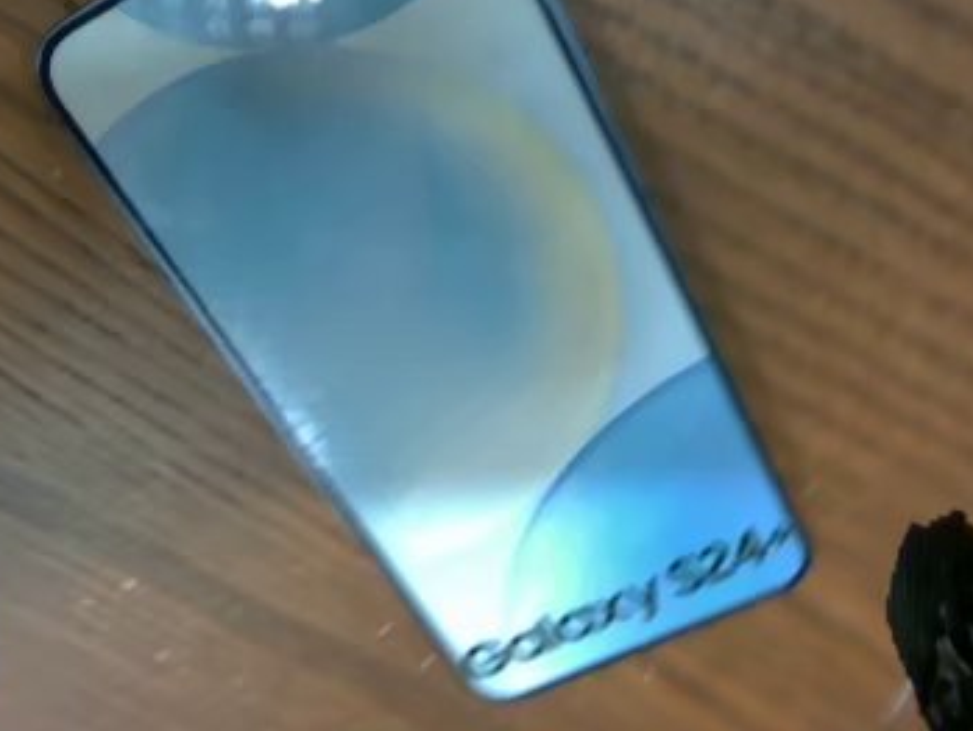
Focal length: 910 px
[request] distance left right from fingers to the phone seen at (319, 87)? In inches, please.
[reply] Something like 0.6 in left.
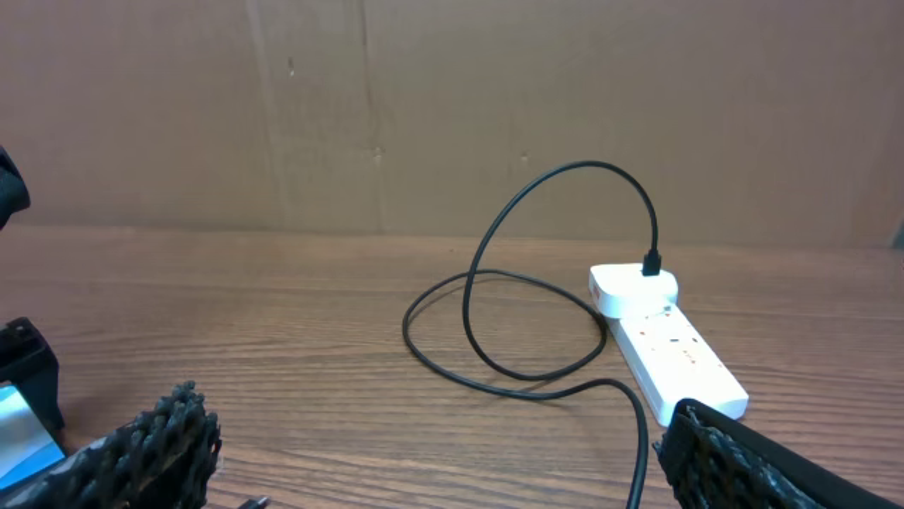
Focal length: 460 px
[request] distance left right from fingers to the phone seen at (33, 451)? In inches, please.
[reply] Something like 10.3 in left.
